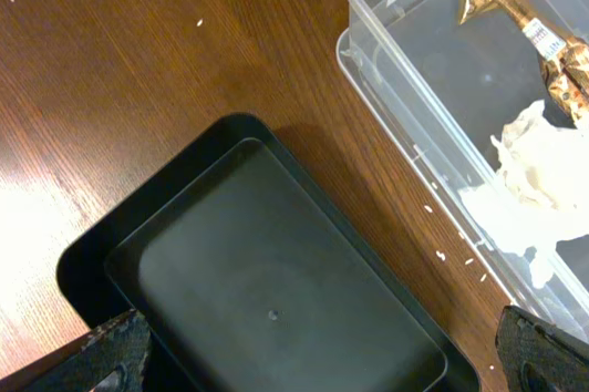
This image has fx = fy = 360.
hand lateral shift for the black rectangular tray at (x=270, y=276): left: 4.5 centimetres
the black rectangular tray at (x=270, y=276) observed depth: 29.4 centimetres
